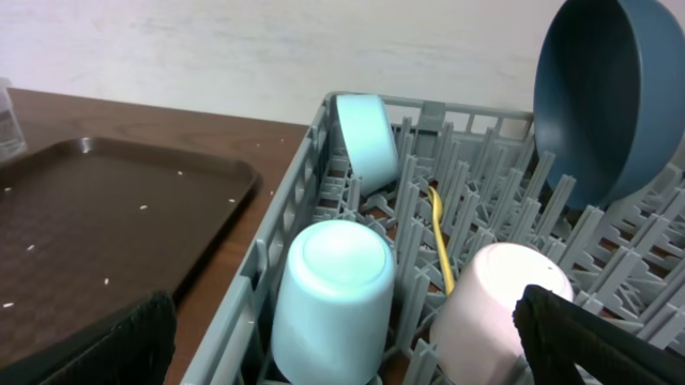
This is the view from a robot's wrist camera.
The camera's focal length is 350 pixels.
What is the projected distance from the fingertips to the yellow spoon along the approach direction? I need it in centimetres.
18.5 cm
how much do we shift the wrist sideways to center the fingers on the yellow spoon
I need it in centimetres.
right 9.5 cm
